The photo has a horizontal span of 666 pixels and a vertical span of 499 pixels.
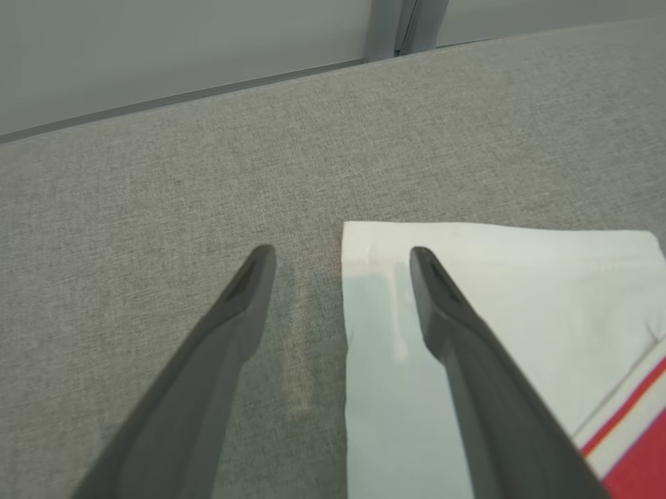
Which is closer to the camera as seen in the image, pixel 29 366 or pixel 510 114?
pixel 29 366

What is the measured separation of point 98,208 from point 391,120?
14.5 cm

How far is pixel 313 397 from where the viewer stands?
0.418 ft

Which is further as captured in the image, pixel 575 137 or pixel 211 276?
pixel 575 137

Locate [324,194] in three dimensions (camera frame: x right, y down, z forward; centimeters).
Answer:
(-0.4, -2.5, 15.4)

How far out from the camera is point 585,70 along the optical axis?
190 millimetres

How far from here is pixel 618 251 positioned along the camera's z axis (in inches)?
5.82

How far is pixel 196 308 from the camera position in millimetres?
135

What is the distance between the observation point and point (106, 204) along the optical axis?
0.151 meters

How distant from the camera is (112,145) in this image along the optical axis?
0.164 meters

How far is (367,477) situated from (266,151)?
14.2 centimetres

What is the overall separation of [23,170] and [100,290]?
82 mm

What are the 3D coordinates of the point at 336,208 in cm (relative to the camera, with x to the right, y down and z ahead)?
(0.2, -1.9, 15.1)

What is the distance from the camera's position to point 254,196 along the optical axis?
0.152 meters

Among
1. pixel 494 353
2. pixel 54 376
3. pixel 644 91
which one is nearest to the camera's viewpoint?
pixel 494 353

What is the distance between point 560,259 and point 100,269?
0.196 m

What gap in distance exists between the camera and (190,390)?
0.064 metres

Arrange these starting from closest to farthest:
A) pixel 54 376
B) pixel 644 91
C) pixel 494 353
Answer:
pixel 494 353
pixel 54 376
pixel 644 91

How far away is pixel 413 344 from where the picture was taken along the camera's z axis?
0.440 feet

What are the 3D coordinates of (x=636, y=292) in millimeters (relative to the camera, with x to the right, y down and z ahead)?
(132, 19, 143)

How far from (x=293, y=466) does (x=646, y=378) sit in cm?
14.4

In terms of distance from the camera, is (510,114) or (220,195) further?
(510,114)

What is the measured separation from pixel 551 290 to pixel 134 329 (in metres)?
0.171
